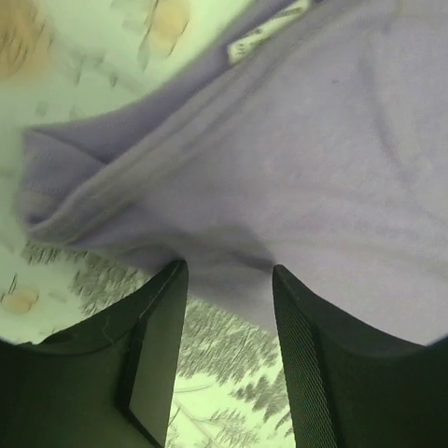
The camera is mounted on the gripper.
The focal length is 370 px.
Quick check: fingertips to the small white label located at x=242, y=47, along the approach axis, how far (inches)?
Around 1.4 in forward.

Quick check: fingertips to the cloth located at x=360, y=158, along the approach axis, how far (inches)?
Around 1.2 in forward.

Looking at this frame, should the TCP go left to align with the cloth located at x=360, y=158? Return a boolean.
False

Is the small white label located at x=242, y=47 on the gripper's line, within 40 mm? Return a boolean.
False

